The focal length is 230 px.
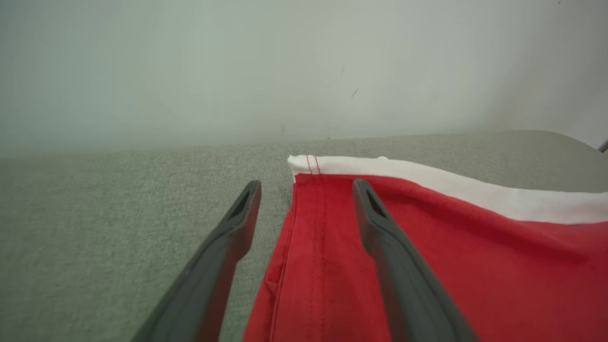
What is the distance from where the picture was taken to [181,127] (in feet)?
1.110

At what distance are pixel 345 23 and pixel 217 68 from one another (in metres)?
0.190

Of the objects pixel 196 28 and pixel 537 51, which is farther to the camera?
pixel 537 51

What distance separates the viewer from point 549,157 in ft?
0.980

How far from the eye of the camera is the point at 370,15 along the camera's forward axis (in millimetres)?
321

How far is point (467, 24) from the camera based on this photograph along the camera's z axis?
1.218 feet

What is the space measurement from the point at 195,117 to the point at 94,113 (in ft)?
0.414

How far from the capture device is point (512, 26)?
395mm

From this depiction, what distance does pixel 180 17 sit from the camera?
10.24 inches

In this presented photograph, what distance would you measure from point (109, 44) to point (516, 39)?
0.674 m

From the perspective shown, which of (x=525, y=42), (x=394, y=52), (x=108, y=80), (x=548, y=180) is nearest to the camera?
(x=548, y=180)

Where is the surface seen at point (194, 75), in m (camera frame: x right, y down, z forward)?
(-0.147, -0.143, 0.303)

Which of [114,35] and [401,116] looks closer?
[114,35]

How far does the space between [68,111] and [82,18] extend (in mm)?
119

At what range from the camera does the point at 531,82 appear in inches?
19.62

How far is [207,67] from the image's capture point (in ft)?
0.989

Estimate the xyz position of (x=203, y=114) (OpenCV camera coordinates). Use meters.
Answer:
(-0.149, -0.100, 0.337)

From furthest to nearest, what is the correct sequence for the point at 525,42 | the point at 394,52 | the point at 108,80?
the point at 525,42
the point at 394,52
the point at 108,80

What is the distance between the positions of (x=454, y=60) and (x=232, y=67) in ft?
1.299

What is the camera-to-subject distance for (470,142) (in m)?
0.311

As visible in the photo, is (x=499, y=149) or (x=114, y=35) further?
(x=499, y=149)

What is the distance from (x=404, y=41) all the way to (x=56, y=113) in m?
0.510

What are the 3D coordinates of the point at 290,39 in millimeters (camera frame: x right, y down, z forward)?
(-18, -196, 311)
